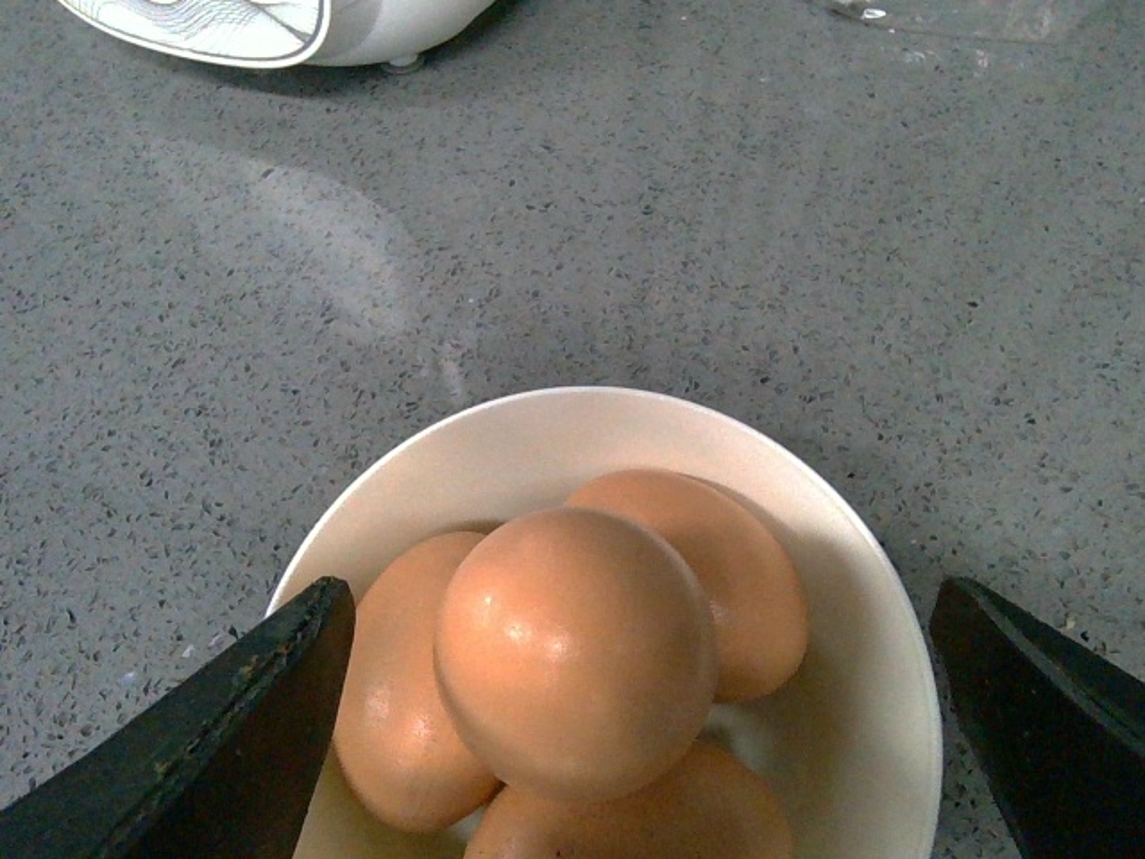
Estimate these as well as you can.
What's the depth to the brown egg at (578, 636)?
The camera is separated from the brown egg at (578, 636) by 0.088 m.
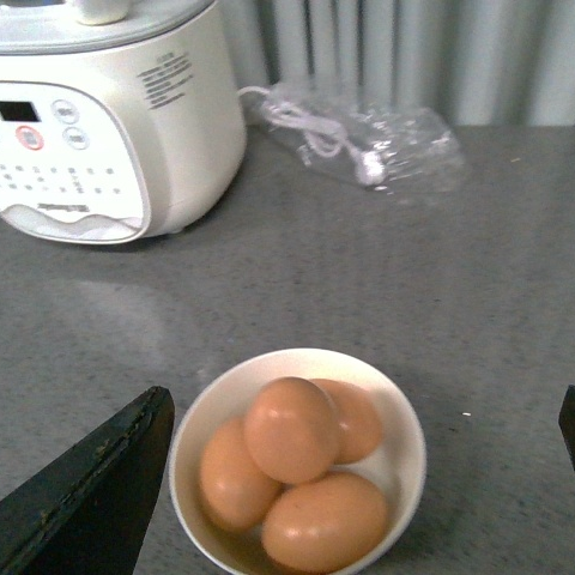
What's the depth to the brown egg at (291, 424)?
The camera is separated from the brown egg at (291, 424) by 0.195 m.
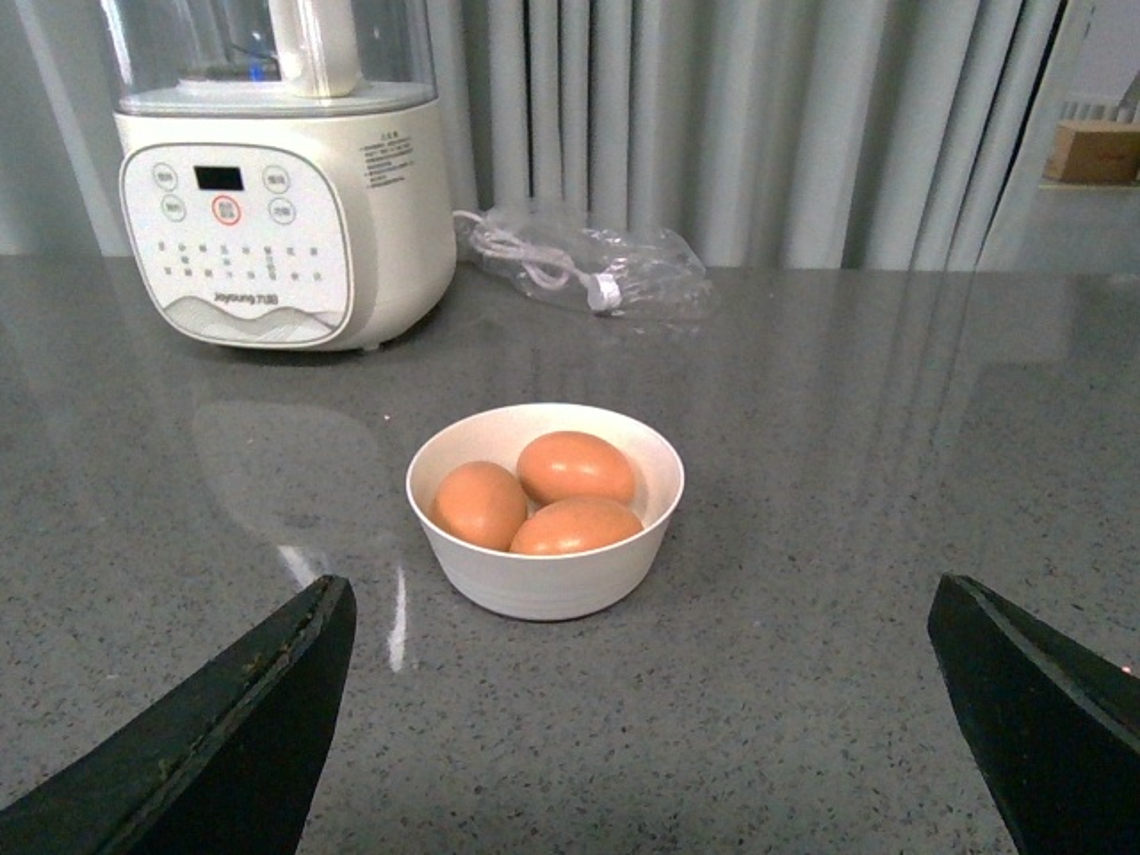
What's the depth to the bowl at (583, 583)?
The camera is separated from the bowl at (583, 583) by 0.270 m.
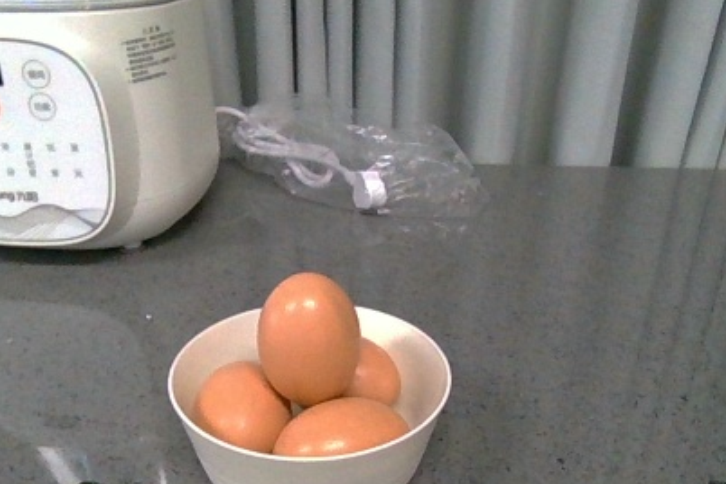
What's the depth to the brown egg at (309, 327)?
The camera is separated from the brown egg at (309, 327) by 0.282 m.
